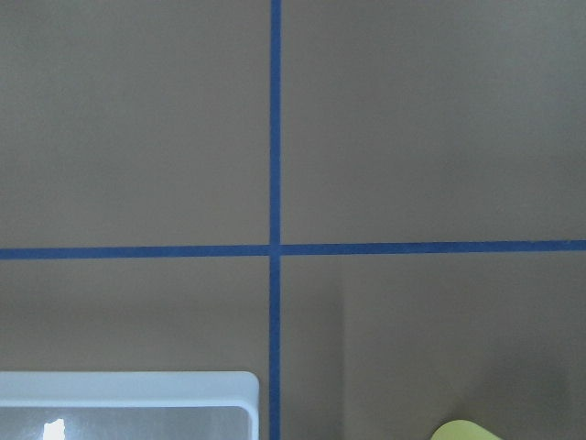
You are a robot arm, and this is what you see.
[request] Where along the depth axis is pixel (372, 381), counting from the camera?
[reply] Depth: 38.9 centimeters.
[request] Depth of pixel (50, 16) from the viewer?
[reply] It's about 41.6 centimeters away.
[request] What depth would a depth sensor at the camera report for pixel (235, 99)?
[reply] About 41.0 centimeters from the camera.
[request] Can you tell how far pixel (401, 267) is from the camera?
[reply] The depth is 39.7 centimeters.
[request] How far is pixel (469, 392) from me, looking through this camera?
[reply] Looks like 38.5 centimeters.
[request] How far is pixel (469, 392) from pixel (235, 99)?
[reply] That's roughly 34.7 centimeters.
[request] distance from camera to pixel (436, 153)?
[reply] Estimated at 40.8 centimeters.
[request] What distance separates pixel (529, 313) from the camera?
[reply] The depth is 39.3 centimeters.
